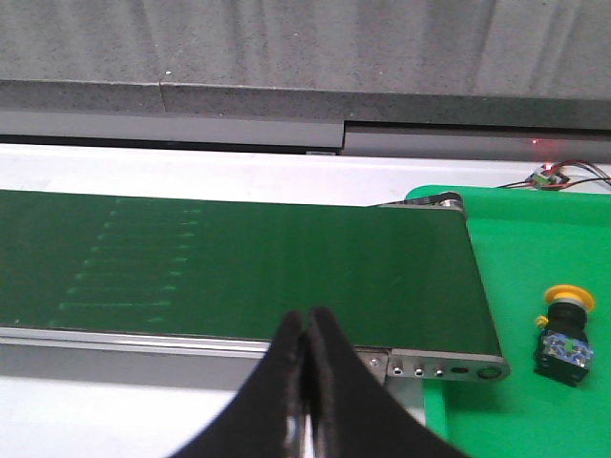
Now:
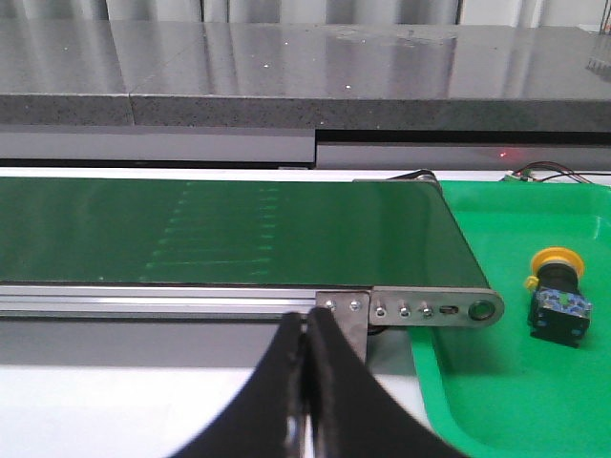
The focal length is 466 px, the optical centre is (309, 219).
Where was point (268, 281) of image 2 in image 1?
hidden
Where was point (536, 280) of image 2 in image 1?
[545, 320]
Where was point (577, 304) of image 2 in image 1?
[580, 352]
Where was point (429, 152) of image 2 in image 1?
[460, 141]
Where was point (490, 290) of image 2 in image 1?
[498, 357]
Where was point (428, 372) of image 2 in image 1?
[436, 423]
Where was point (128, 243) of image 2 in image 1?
[173, 283]
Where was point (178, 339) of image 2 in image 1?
[218, 357]
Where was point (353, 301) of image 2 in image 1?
[373, 359]
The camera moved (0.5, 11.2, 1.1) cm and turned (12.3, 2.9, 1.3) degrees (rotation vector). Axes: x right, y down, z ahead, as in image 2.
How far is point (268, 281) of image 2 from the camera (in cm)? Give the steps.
Same point in image 1: hidden, so can't triangulate
Depth by eye: about 29.4 cm
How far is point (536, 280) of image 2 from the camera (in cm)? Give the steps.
Same point in image 1: (545, 320)
Lens distortion: small
With the camera's turn undone = (545, 320) rotated by (-12.3, -2.9, -1.3) degrees = (535, 422)
Disparity in y = 422 - 280 = 142 px
Pixels from centre = 422 - 219 = 203 px
Depth = (focal length * move down - pixels from centre * move ahead) / disparity = (466 * 11.2 - 203 * 1.1) / 142 = (5219.2 - 223.3) / 142 = 4995.9 / 142 = 35.2 cm
